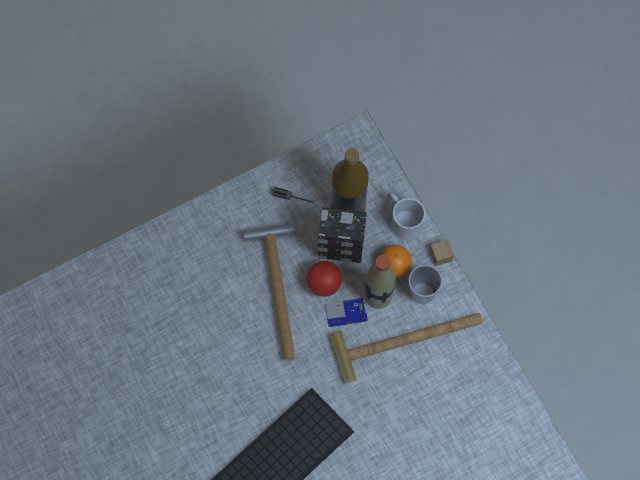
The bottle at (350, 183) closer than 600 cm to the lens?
yes
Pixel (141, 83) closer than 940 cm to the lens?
yes
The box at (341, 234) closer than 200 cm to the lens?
no
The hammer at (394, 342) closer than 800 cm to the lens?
yes
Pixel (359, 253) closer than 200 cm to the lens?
no
